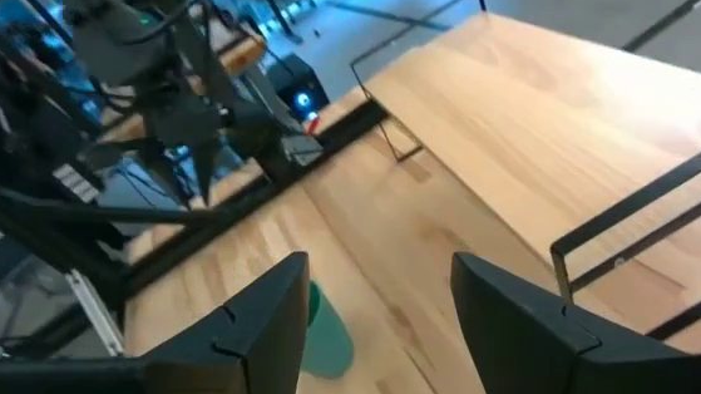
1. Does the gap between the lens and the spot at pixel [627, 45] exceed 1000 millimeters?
yes
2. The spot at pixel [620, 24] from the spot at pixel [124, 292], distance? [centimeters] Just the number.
253.4
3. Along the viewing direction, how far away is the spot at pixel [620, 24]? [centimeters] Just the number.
211.8
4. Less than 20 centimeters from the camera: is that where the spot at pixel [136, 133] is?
no
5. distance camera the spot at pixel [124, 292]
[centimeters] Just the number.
72.1
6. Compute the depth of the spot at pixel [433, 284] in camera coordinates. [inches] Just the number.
18.5
